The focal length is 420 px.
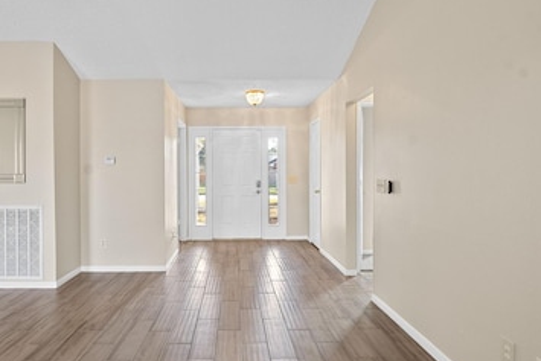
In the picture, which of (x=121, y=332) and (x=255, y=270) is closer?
(x=121, y=332)

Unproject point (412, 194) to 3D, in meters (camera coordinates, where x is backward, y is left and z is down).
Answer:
(-3.38, -1.08, 0.10)

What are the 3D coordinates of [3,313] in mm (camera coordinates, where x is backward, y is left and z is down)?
(-3619, 2434, 1203)

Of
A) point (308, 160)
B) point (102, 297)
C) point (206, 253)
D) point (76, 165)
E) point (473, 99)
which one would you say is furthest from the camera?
point (308, 160)

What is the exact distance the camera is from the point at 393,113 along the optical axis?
3689mm

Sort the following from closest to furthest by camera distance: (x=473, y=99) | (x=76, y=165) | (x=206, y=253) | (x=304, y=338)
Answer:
(x=473, y=99)
(x=304, y=338)
(x=76, y=165)
(x=206, y=253)

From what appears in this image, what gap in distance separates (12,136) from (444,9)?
4260 mm

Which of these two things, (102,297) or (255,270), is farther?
(255,270)

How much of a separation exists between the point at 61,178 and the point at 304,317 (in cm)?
304

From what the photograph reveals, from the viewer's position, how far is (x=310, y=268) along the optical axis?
18.1ft

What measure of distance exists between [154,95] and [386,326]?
367 cm

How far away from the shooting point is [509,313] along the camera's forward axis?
2266 mm

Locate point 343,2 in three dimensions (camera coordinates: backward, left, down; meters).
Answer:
(-3.83, -0.64, -1.62)

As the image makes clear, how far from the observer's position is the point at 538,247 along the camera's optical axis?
6.76ft

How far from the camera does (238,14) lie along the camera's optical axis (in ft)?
12.9

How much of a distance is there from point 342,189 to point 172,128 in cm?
256

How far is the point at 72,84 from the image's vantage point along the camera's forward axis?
4817 mm

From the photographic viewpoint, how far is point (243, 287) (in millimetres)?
4602

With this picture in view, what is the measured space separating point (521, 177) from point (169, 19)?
3.25 metres

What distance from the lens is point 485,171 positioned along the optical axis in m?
2.45

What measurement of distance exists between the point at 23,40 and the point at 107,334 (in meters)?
3.20

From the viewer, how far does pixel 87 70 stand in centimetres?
484

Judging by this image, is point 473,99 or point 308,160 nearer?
point 473,99
